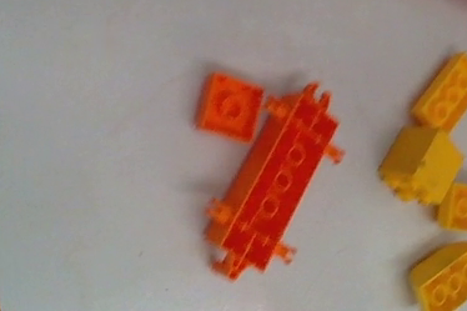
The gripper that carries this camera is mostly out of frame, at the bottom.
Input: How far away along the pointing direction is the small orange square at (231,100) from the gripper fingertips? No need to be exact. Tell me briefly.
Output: Approximately 18 cm.
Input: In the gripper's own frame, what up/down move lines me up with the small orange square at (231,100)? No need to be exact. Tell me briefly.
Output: Go 4 cm down.
